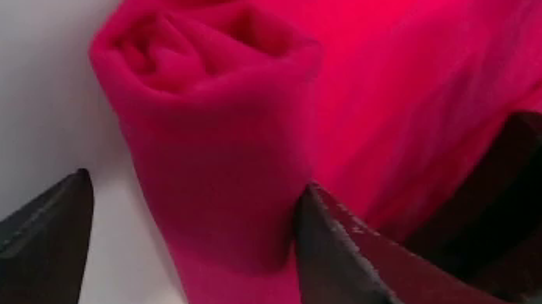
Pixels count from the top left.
Question: find the forward offset of the cloth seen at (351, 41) from the fingertips along the gripper's axis
I need it in centimetres. Leave out the unit.
Answer: 5.1

Question: If the jaws kept going straight ahead, would they pass within 3 centimetres of the cloth?
Answer: No

